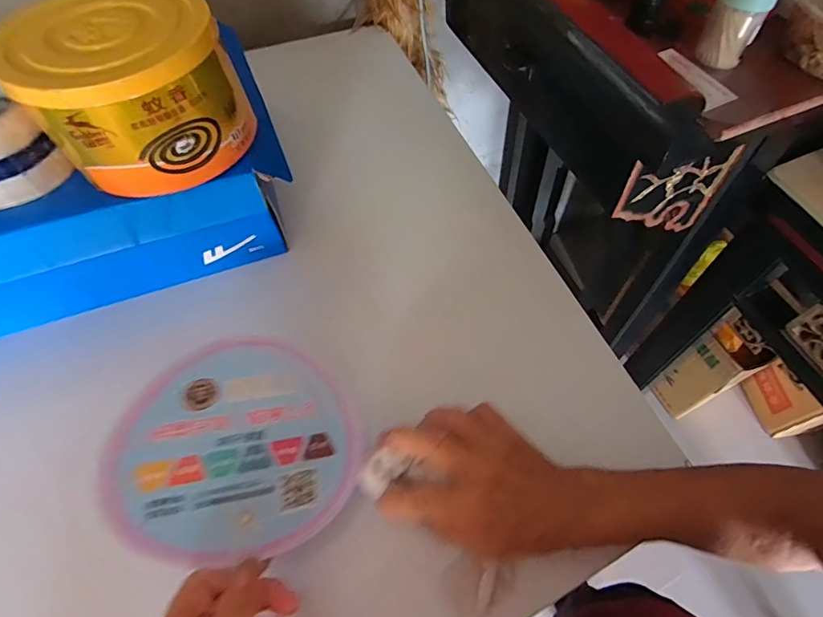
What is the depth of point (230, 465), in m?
0.330
